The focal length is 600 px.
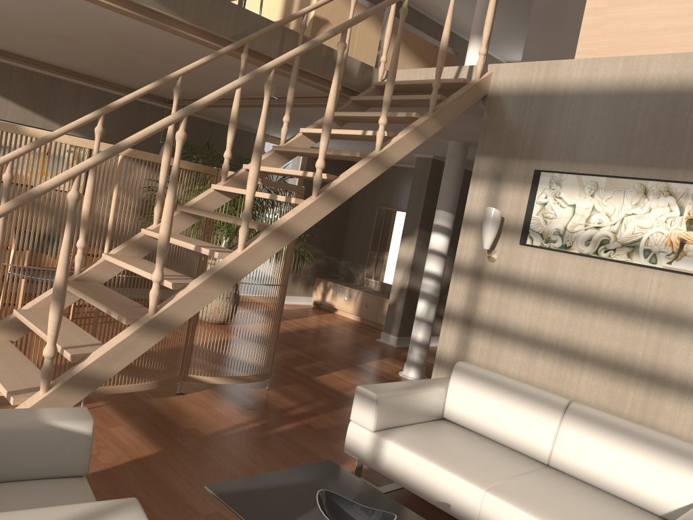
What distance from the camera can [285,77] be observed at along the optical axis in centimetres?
479

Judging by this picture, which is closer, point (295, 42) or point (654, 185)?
point (654, 185)

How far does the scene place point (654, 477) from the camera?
2780 millimetres

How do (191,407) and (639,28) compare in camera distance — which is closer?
(639,28)

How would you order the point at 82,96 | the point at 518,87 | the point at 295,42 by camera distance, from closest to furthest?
the point at 518,87 → the point at 295,42 → the point at 82,96

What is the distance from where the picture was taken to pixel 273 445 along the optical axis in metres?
3.73

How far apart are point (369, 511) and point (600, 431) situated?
1.36 metres

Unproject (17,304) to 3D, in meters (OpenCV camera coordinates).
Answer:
(-1.89, 0.25, 3.44)

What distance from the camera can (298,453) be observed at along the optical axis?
368cm

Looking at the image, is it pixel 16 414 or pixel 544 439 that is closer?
pixel 16 414

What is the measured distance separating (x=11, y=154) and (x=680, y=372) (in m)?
3.66

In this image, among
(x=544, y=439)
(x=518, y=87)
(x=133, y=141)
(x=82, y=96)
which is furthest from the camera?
(x=82, y=96)

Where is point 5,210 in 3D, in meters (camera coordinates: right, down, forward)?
(-1.27, -0.18, 2.24)

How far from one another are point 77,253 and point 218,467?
1430mm

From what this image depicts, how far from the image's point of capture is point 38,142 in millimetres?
3129

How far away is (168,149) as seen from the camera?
3625 mm

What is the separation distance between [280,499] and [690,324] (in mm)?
2294

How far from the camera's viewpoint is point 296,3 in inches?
228

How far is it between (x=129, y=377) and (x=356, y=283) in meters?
5.39

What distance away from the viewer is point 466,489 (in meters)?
2.77

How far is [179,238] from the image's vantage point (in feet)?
11.0

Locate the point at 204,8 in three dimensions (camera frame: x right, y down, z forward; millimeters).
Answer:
(-892, -1575, 3759)

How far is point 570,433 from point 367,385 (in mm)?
1079
